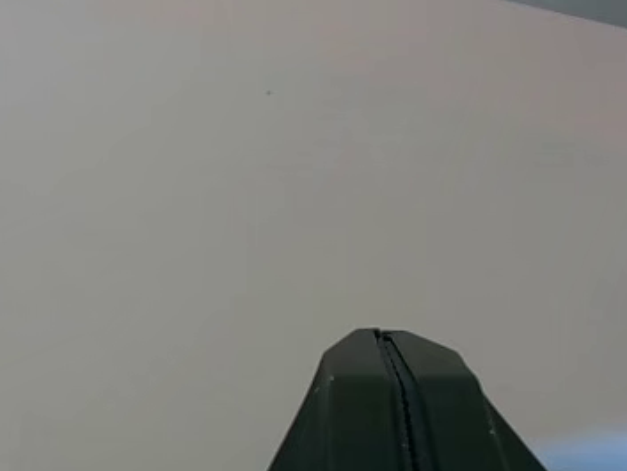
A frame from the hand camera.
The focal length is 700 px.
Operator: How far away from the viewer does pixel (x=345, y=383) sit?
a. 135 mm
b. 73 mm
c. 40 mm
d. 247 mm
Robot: b. 73 mm
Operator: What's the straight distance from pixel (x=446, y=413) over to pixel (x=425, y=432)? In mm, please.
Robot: 3 mm
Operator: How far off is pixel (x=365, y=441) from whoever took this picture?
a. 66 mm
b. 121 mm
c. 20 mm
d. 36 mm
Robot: a. 66 mm
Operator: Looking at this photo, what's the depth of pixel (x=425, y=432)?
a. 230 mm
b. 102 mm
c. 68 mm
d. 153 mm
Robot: c. 68 mm
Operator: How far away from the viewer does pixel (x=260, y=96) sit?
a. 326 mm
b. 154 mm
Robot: a. 326 mm
